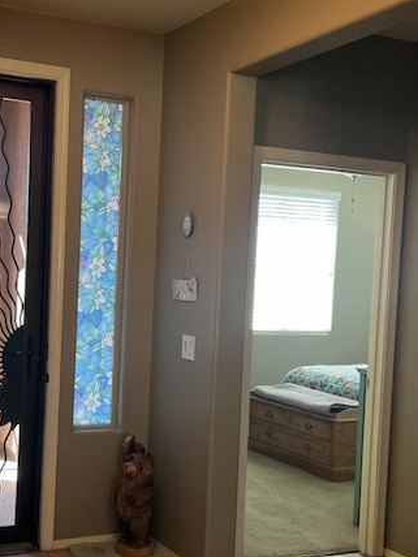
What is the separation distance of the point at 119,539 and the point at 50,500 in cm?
40

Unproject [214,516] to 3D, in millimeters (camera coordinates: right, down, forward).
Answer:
(24, 1105, 3862)

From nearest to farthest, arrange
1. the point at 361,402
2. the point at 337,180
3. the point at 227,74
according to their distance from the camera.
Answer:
1. the point at 227,74
2. the point at 361,402
3. the point at 337,180

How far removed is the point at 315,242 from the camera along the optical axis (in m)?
7.73

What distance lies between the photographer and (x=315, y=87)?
13.9ft

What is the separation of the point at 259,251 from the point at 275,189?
576mm

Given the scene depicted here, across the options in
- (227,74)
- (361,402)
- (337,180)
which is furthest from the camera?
(337,180)

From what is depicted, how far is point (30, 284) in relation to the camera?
4.19m

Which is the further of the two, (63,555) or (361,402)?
(361,402)

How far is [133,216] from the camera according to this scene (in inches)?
170

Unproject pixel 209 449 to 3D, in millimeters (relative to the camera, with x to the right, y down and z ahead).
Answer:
(-1, 793, 3856)

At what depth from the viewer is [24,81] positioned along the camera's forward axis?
13.6ft

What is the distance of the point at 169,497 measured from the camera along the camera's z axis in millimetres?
4171

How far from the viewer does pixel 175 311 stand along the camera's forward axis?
4.18m

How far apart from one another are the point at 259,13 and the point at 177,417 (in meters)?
1.91

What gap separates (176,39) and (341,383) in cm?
325

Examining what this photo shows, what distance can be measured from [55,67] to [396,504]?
9.22 feet

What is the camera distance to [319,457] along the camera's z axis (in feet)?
20.0

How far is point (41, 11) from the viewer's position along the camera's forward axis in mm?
4059

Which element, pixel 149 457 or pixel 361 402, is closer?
pixel 149 457

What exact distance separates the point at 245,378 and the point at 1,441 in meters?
1.29

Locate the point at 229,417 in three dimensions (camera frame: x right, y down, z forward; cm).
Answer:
(10, 65, 389)

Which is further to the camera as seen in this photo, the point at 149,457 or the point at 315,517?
the point at 315,517
